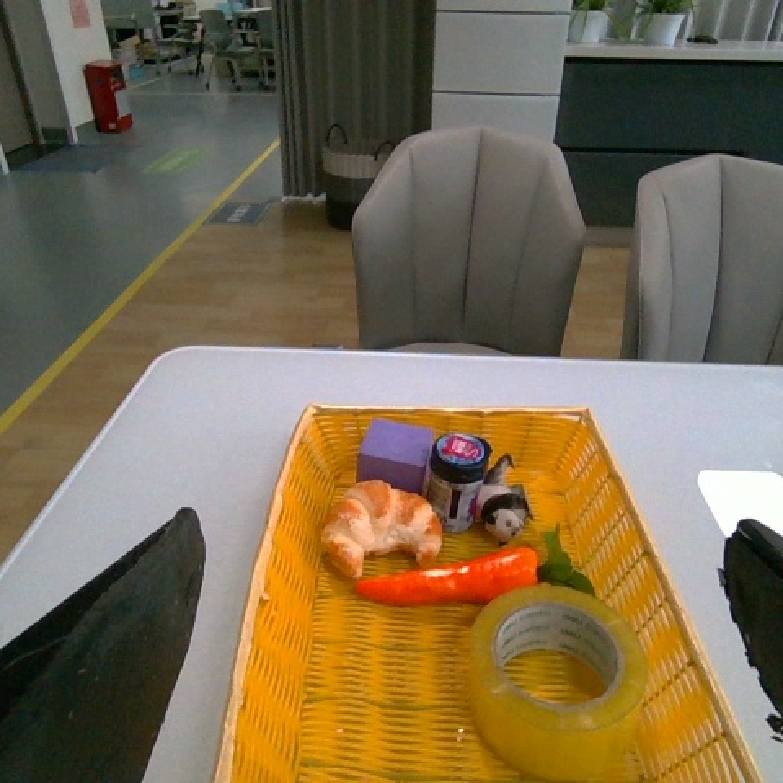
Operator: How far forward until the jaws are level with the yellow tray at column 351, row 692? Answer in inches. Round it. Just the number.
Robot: 8
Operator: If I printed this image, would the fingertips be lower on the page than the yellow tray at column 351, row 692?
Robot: no
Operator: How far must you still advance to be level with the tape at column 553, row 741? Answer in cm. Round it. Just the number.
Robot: 15
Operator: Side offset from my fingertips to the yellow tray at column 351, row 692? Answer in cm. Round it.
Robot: left 4
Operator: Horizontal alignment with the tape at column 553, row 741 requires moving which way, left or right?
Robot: right
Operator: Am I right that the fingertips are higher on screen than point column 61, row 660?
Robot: yes
